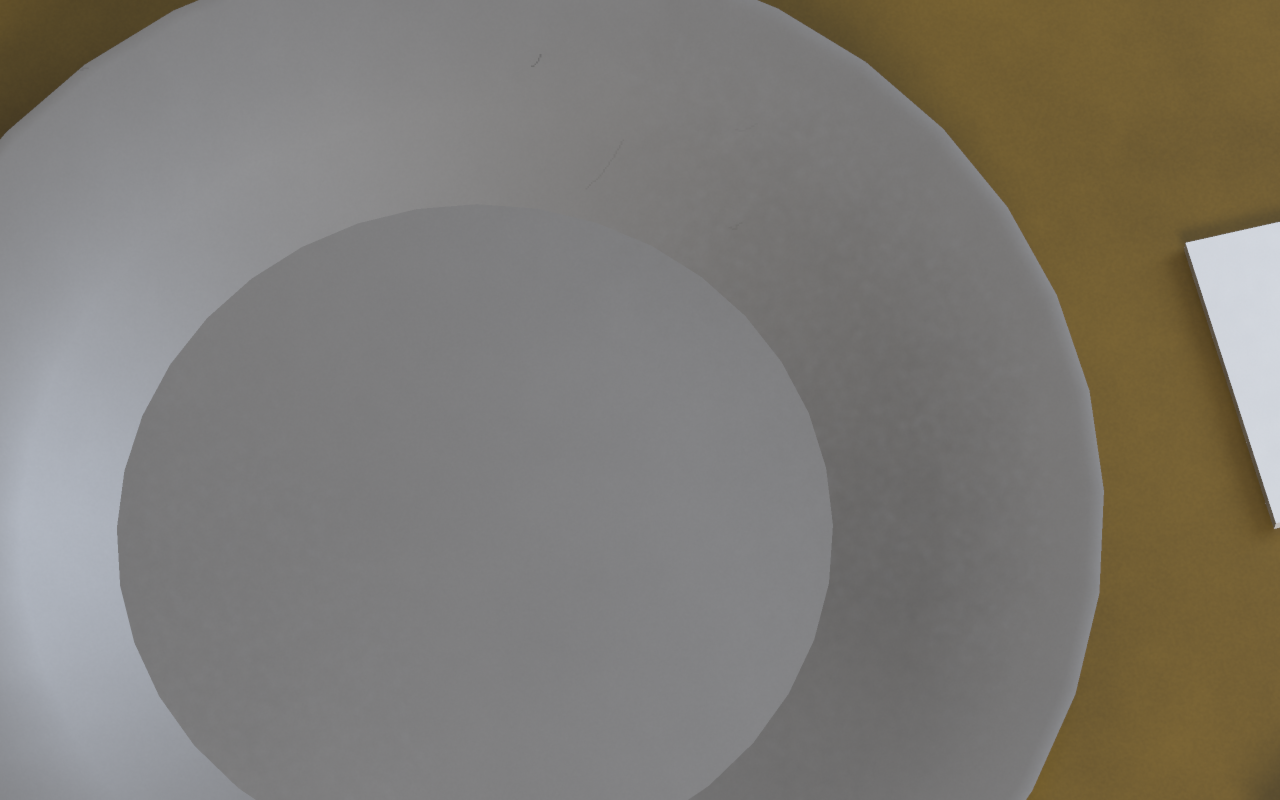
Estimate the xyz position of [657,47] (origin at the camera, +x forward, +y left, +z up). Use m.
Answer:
(1.024, -0.004, 0.074)

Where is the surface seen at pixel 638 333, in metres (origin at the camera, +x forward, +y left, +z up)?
(1.011, 0.000, 0.014)

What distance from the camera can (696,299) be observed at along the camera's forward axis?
1015 mm

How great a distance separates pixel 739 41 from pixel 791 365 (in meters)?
0.070

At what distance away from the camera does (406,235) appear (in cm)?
102.0

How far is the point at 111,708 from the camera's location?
97.4 cm

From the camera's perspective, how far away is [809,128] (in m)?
1.017

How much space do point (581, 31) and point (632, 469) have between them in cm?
9.6

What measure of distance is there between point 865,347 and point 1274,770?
12.0 centimetres

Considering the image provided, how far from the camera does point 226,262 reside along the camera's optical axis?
1015mm

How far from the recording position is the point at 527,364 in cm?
100.8

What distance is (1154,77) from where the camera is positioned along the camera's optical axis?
104.1cm

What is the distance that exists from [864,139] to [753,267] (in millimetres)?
35

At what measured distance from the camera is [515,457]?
39.37 inches

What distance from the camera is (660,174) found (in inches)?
40.20

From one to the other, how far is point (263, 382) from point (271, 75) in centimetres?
6.6

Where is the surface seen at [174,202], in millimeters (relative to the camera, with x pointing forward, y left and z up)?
(1015, 97, 41)

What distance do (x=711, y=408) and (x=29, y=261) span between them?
144 mm
